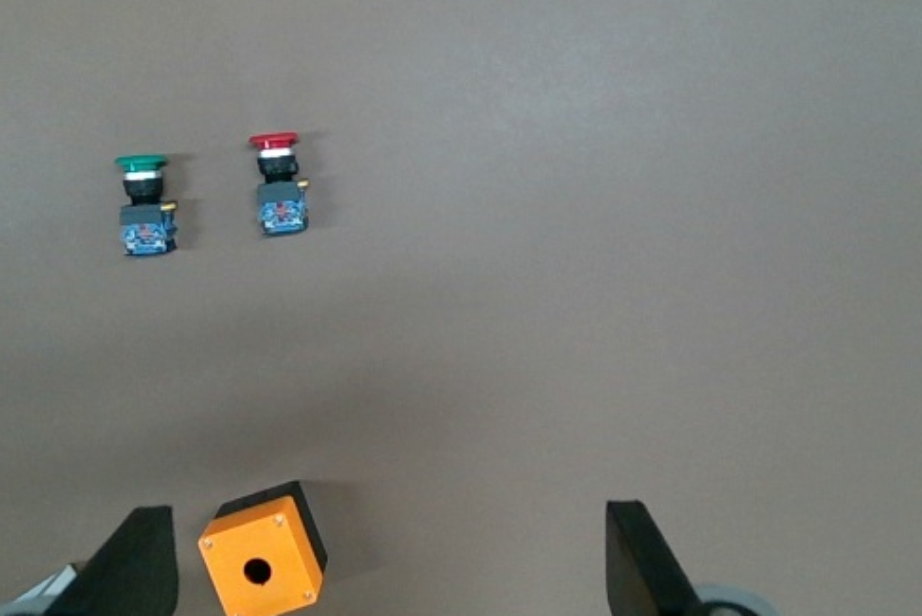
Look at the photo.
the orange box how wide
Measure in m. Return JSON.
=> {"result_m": 0.09}
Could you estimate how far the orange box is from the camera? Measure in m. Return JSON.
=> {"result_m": 0.56}
